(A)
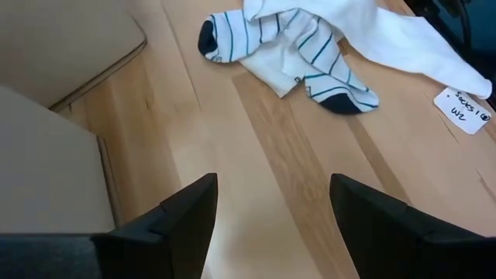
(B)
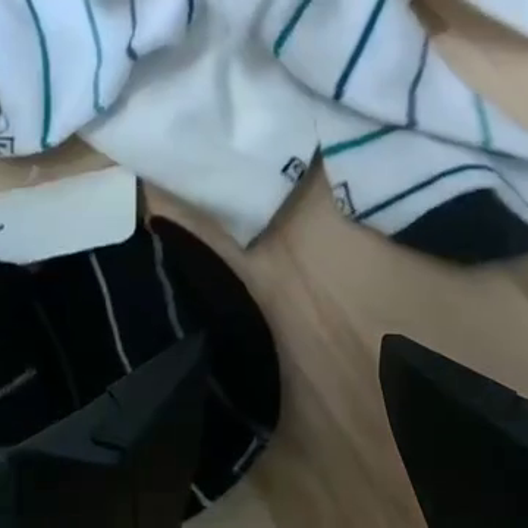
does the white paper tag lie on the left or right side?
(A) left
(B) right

(A) left

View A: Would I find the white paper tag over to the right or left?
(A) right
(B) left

(A) right

